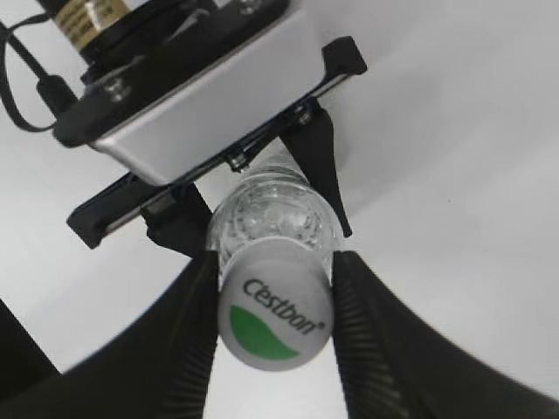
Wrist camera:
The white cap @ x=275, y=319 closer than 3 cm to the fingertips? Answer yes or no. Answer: yes
